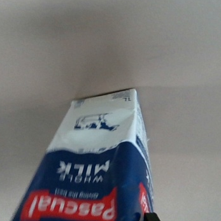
Along the gripper's own axes, the milk near (93,177) is offset from the fingertips by 1.4 cm to the right, 2.9 cm up and 0.5 cm back.
